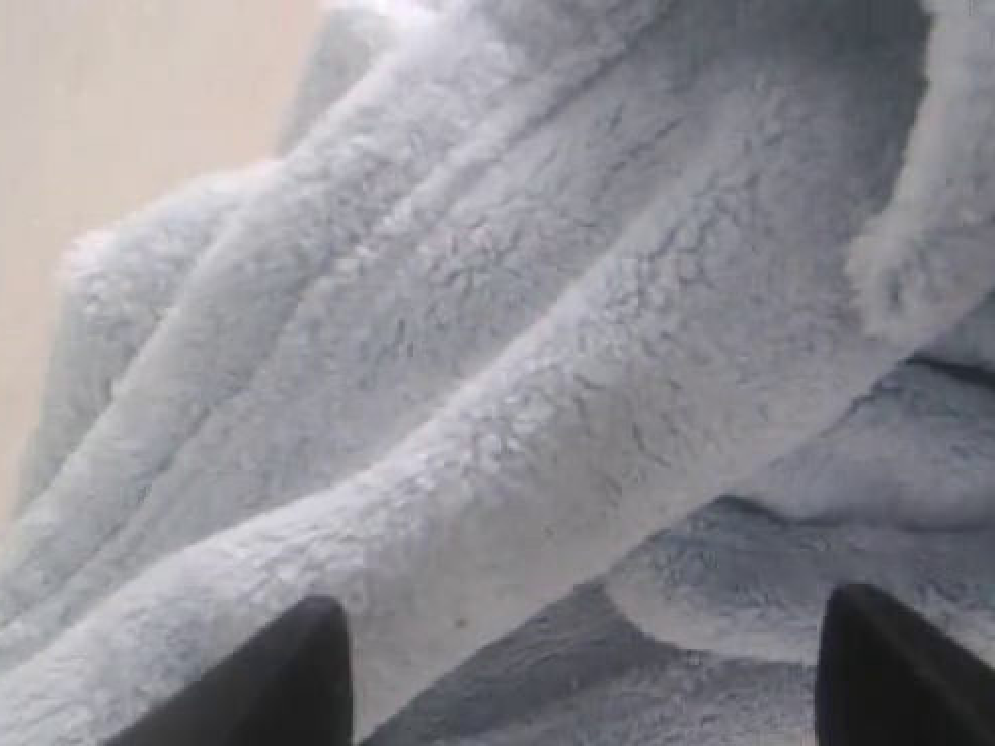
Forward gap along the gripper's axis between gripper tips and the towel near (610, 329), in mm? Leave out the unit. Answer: 22
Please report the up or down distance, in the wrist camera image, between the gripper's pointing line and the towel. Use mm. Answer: up by 41
